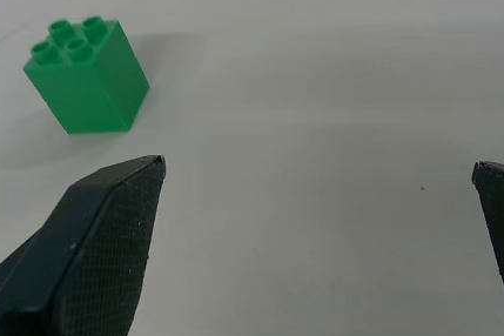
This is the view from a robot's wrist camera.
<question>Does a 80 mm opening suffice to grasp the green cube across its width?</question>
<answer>yes</answer>
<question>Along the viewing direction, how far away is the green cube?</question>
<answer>190 mm</answer>
